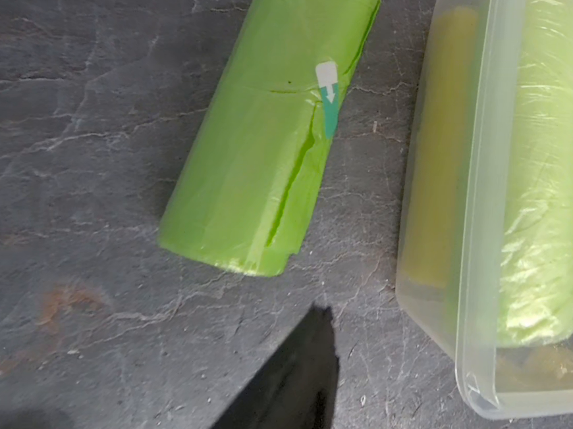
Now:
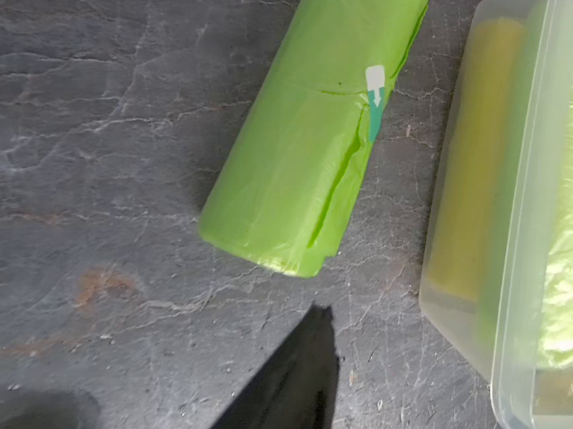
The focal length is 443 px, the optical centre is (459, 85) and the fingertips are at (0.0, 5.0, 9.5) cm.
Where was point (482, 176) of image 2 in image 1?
[445, 164]
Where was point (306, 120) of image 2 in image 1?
[257, 121]
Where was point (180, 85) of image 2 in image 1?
[134, 97]
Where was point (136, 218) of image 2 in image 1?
[97, 232]
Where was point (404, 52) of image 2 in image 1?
[358, 48]
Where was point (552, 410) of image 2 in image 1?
[519, 388]
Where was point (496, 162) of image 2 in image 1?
[457, 148]
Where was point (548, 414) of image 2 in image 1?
[514, 391]
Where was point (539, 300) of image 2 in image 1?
[498, 279]
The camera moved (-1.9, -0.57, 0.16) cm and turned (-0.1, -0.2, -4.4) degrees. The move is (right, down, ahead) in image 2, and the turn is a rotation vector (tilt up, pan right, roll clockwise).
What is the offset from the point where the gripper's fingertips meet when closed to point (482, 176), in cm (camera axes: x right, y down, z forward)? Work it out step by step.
In image 1: (445, 164)
Lens distortion: small
Without the rotation = (445, 164) rotated by (0.1, 0.2, 4.4) degrees = (441, 162)
Disparity in x = 441 − 482 = -41 px
Pixels from centre = 441 − 459 = -18 px
Depth = (focal length × move right − pixels from centre × move ahead) ÷ disparity = (443 × (-1.9) − (-18) × 0.16) ÷ (-41) = (-841.7 − (-2.88)) ÷ (-41) = -838.82 ÷ (-41) = 20.5 cm
Right of the camera ≈ 1.1 cm
Down from the camera ≈ 3.9 cm
From the fingertips = (right, down, depth) − fingertips = (1.1, 3.9, 20.5) − (0.0, 5.0, 9.5) = (1.1, -1.1, 11.0) cm
Between the fingers? no
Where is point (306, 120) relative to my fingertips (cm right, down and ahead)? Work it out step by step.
In image 1: (257, 121)
Lens distortion: small
Without the rotation = (257, 121) rotated by (0.1, 0.2, 4.4) degrees = (257, 105)
Disparity in x = 257 − 306 = -49 px
Pixels from centre = 257 − 459 = -202 px
Depth = (focal length × move right − pixels from centre × move ahead) ÷ disparity = (443 × (-1.9) − (-202) × 0.16) ÷ (-49) = (-841.7 − (-32.32)) ÷ (-49) = -809.38 ÷ (-49) = 16.5 cm
Right of the camera = (x − centre x) × depth ÷ focal length = (306 − 459) × 16.5 ÷ 443 = -5.7 cm
Down from the camera = (y − centre y) × depth ÷ focal length = (120 − 85) × 16.5 ÷ 443 = 1.3 cm
From the fingertips = (right, down, depth) − fingertips = (-5.7, 1.3, 16.5) − (0.0, 5.0, 9.5) = (-5.7, -3.7, 7.0) cm
Between the fingers? no
